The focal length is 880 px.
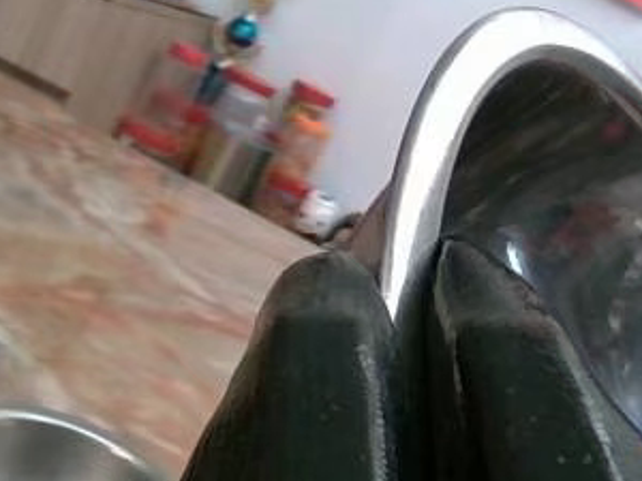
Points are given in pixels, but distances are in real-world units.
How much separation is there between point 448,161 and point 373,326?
3.3 centimetres

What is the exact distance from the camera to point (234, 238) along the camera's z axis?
962 millimetres

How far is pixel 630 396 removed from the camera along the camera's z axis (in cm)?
20.6

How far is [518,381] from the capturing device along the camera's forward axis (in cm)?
6.7

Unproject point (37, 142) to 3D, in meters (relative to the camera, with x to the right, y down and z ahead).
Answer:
(-0.312, -0.108, 0.944)

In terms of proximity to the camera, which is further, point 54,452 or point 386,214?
point 54,452

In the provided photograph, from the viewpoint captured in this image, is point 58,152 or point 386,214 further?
point 58,152

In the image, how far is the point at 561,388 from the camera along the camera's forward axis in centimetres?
6.7

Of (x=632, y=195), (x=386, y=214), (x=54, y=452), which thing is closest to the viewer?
(x=386, y=214)

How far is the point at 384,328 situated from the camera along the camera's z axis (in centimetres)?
7.6

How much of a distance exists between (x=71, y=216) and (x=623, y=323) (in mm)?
652

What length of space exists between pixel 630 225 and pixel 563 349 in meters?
0.134

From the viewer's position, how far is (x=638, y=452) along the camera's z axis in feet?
0.212

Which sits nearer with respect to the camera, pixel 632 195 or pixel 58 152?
pixel 632 195

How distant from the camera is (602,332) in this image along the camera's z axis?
7.95 inches

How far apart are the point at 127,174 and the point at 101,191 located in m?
0.102

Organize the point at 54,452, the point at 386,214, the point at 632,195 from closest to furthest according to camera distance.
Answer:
the point at 386,214
the point at 632,195
the point at 54,452

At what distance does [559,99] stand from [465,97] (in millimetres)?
59

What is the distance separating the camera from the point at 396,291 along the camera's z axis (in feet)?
0.290

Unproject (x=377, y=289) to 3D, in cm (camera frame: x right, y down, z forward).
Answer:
(0.6, 0.5, 8.5)

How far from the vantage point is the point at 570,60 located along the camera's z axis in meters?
0.150

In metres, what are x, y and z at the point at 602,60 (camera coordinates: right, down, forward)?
(0.052, -0.033, 0.159)

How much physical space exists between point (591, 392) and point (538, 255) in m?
0.123
